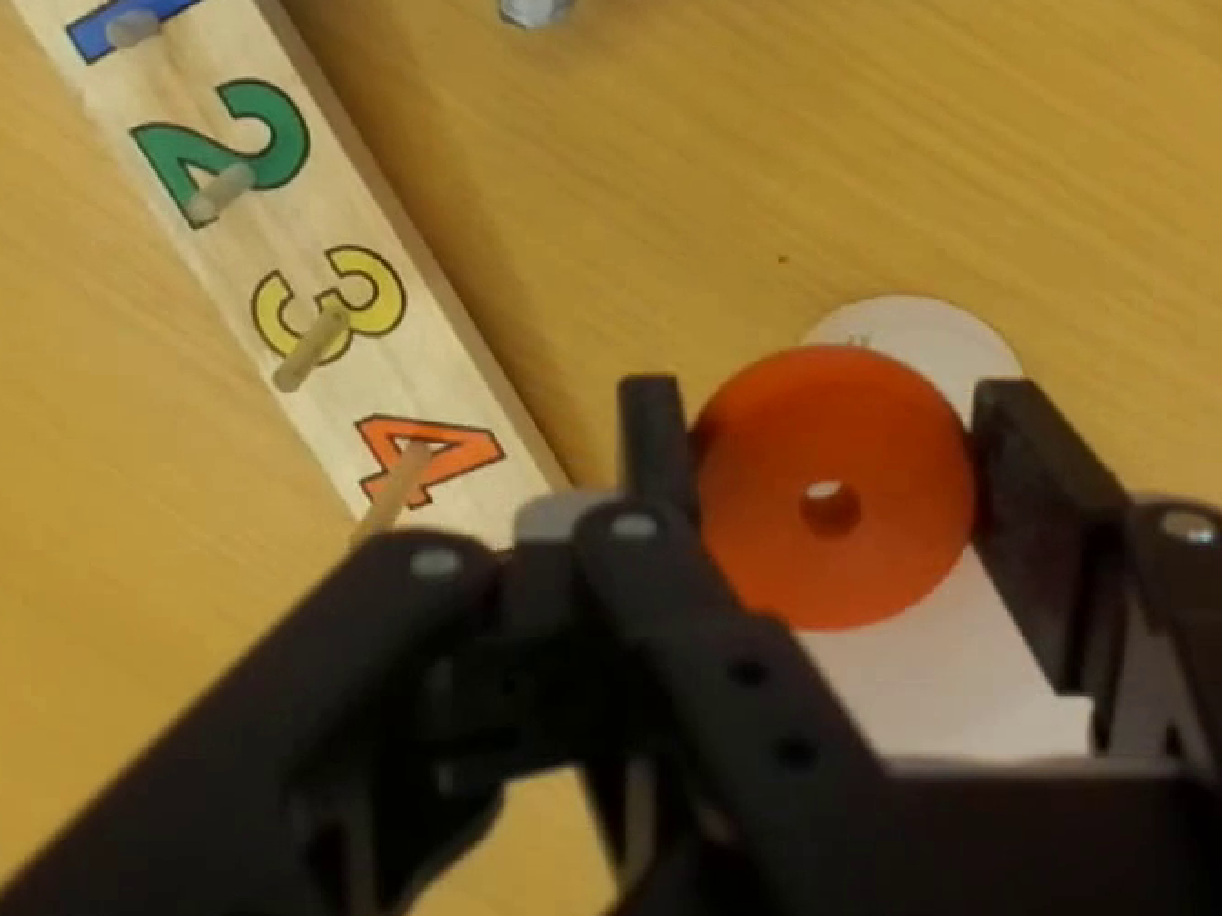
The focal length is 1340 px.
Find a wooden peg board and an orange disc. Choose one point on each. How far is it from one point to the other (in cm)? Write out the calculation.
Wooden peg board: at (208, 97), depth ≈ 30.2 cm
Orange disc: at (831, 434), depth ≈ 15.7 cm
Difference across the image ≈ 12.9 cm
Depth difference = 30.2 - 15.7 = 14.5 cm
Distance = √(difference across the image² + depth difference²) = √(12.9² + 14.5²) = 19.4 cm
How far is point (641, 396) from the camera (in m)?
0.16
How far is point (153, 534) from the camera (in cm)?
37.5
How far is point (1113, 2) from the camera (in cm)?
28.1
